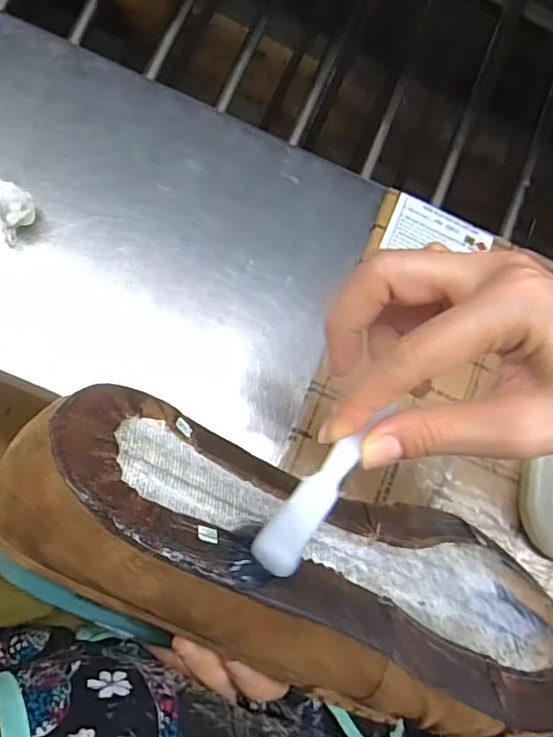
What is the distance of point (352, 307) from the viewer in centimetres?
22.2

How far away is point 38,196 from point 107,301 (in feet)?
0.283

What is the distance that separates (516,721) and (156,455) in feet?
0.548

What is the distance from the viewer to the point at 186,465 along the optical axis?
19.5 cm

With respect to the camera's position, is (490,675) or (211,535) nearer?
(211,535)

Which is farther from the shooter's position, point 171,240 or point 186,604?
point 171,240

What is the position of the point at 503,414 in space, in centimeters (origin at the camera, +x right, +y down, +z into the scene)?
(7.5, 1.7, 20.8)

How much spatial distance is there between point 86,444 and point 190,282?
236 millimetres

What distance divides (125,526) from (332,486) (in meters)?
0.074

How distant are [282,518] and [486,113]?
1012 millimetres

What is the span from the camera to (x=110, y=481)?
168mm

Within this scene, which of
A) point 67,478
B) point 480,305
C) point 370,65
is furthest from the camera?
point 370,65

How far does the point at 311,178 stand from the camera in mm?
437

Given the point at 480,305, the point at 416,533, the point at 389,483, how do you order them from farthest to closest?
the point at 389,483, the point at 416,533, the point at 480,305

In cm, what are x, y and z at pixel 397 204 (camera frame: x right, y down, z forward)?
(8.2, -11.5, 44.0)

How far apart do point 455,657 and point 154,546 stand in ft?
0.397

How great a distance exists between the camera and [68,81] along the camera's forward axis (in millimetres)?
406

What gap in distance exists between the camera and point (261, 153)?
42.8 centimetres

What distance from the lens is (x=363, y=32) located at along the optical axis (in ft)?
2.983

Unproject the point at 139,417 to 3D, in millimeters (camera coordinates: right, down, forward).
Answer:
(-49, 18, 198)

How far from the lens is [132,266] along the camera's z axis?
38.4 cm

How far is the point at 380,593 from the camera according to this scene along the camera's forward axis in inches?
8.34
